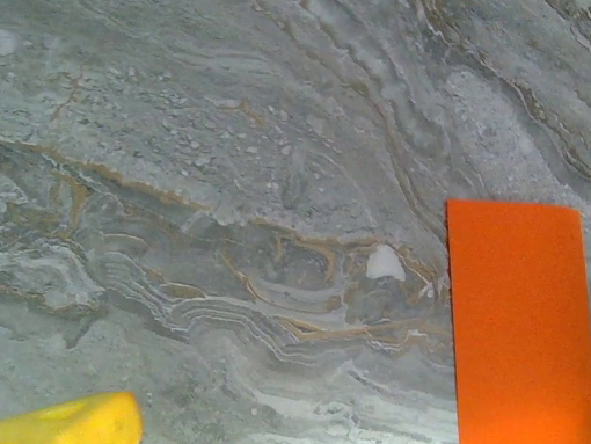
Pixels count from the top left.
Taken left-right from the claw, the orange sheet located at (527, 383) is located 0.090 metres right.
Along the tool axis, the orange sheet sits beyond the tool tip by 0.124 metres.
